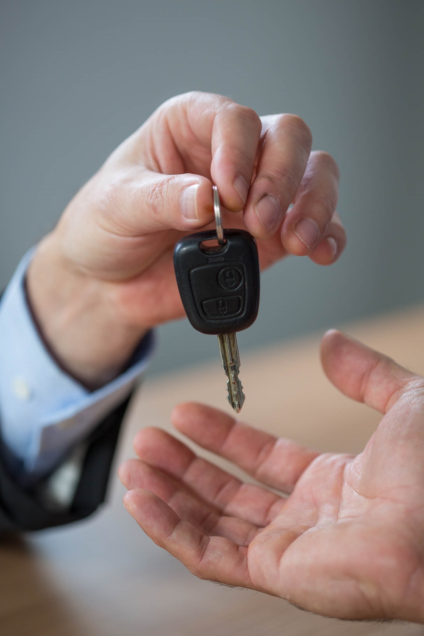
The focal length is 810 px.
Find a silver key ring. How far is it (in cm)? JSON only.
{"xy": [218, 215], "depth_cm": 30.0}
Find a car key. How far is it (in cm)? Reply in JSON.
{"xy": [219, 290], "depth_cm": 30.7}
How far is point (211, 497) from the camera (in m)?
0.357
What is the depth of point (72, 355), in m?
0.456
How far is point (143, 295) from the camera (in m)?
0.433
